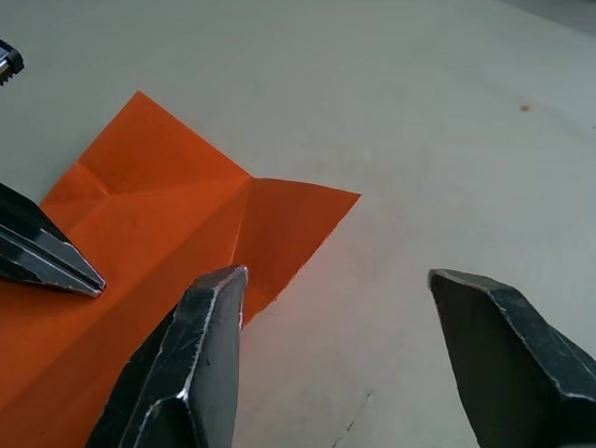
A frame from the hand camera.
Between point (6, 226) and point (561, 372), the greater distance from the camera belongs to point (6, 226).
The distance from the camera to point (244, 226) is 170 millimetres.
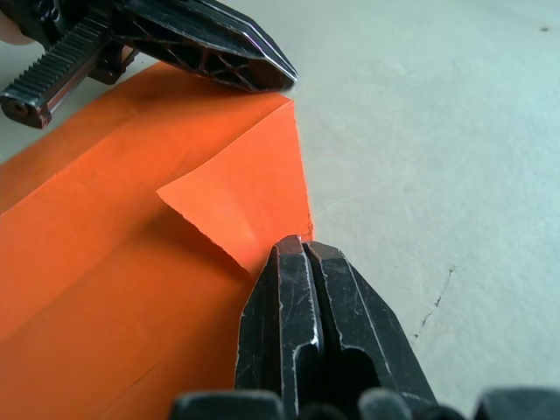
Between point (127, 281) and point (320, 300), the greater distance from the camera belongs to point (127, 281).
The distance from the camera to point (493, 231) is 110 millimetres.
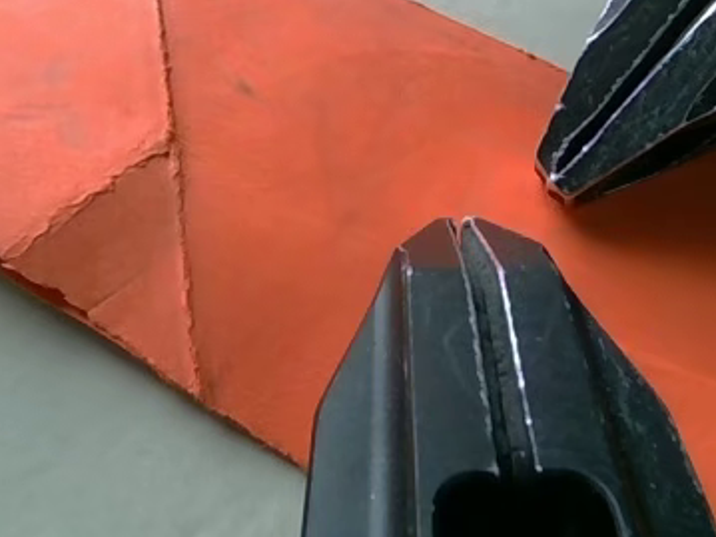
Between point (443, 312) and point (138, 162), the greater distance from the camera belongs to point (138, 162).
The distance from the camera to point (10, 268) is 99 millimetres.
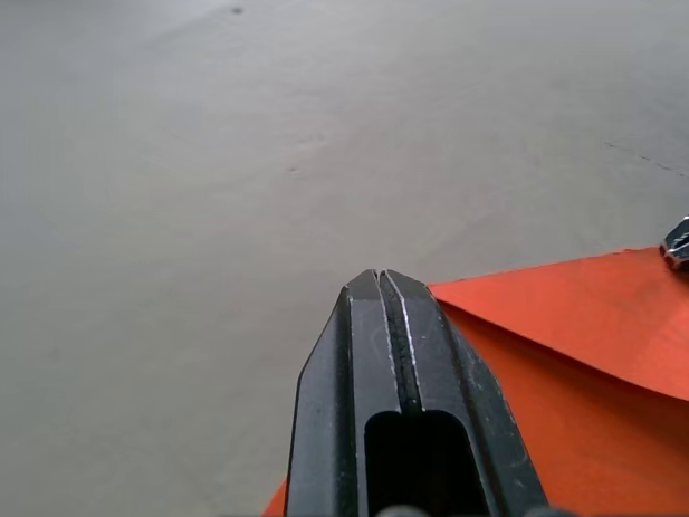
Between point (471, 88) and point (5, 372), the greater distance from the camera belongs to point (471, 88).
The distance from the camera to point (204, 466) is 86 millimetres.
